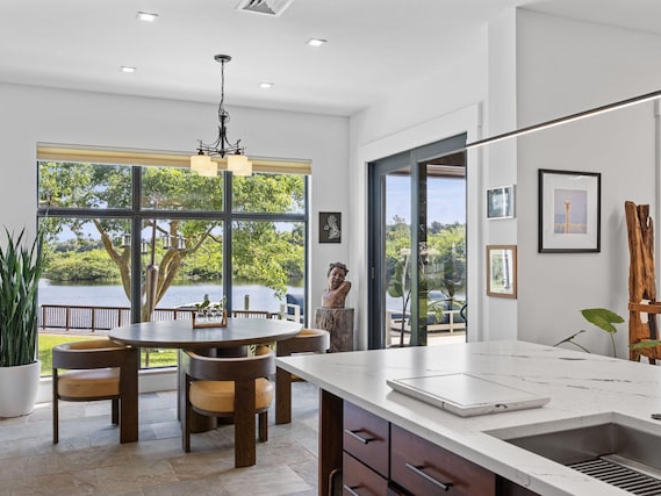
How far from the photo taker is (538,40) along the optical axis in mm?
3596

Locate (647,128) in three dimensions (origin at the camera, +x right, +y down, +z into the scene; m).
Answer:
(2.04, -0.77, 3.94)

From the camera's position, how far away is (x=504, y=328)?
3642 mm

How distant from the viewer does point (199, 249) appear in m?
5.68

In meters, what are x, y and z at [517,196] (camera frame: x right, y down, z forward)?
(1.08, -0.30, 3.53)

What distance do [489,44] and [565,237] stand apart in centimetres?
127

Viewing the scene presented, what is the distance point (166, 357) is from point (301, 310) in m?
1.38

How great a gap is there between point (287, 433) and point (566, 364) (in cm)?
234

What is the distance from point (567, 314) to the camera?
144 inches

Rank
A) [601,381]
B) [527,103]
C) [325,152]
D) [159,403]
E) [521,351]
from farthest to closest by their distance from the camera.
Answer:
[325,152] > [159,403] > [527,103] > [521,351] > [601,381]

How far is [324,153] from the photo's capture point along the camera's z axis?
6051 millimetres

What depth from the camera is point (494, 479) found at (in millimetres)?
1333

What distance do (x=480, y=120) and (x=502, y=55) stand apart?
1.67ft

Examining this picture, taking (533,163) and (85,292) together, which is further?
(85,292)

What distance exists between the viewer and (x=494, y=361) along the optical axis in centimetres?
230

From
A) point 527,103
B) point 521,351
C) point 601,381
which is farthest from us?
point 527,103

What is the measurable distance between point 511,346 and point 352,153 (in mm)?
3733

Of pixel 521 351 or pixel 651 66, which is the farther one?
pixel 651 66

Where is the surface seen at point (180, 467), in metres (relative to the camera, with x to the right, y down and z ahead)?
(-0.86, 1.26, 3.49)

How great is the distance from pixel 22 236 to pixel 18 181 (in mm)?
450

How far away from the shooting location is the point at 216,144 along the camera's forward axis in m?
5.04

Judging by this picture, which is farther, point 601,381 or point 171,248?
point 171,248

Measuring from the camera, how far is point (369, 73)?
4704 millimetres
